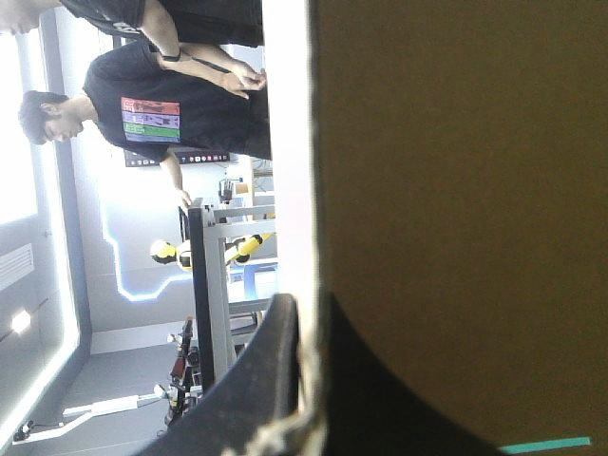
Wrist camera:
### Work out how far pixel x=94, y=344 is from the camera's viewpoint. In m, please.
roughly 4.952 meters

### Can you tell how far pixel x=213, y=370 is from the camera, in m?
roughly 2.066 meters

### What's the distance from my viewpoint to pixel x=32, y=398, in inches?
roughly 157.6 inches

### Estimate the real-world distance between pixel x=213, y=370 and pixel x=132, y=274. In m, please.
roughly 3.263 meters

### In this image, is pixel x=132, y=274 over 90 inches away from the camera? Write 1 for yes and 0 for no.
1

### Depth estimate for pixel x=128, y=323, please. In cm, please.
roughly 512.0 centimeters

